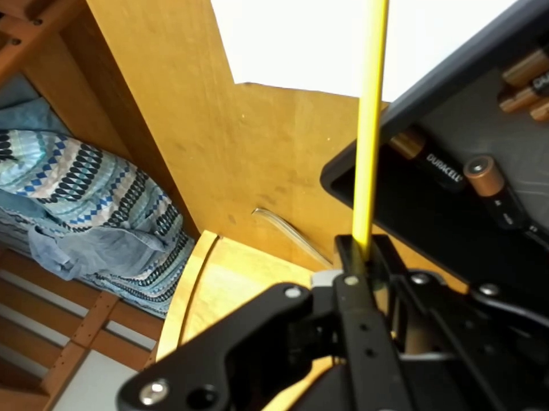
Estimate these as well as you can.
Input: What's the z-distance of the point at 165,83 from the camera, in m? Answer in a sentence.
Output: From where the picture was taken, the point at 165,83 is about 0.281 m away.
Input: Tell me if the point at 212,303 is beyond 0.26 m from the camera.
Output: yep
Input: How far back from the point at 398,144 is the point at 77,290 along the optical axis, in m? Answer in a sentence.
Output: In this image, the point at 77,290 is behind the point at 398,144 by roughly 2.694 m.
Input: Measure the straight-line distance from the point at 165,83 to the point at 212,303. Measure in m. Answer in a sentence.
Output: The distance separating the point at 165,83 and the point at 212,303 is roughly 0.255 m.
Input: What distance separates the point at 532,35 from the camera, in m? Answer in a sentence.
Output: The point at 532,35 has a depth from the camera of 0.107 m.
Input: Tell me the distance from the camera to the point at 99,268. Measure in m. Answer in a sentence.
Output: From the viewpoint of this photo, the point at 99,268 is 1.909 m away.
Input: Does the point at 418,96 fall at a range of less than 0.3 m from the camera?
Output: yep
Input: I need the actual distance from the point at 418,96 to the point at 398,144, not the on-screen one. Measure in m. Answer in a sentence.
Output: Measured point to point, the point at 418,96 and the point at 398,144 are 0.075 m apart.
